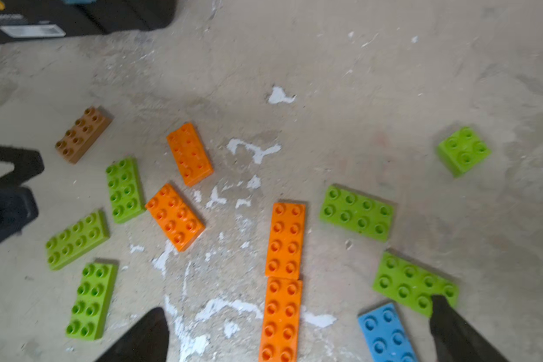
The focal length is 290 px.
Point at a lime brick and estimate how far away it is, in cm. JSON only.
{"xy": [80, 238], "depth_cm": 31.0}
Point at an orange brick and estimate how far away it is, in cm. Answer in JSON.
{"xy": [175, 218], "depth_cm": 30.0}
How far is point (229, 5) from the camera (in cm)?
39.6
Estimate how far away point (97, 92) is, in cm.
38.5
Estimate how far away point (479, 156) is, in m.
0.259
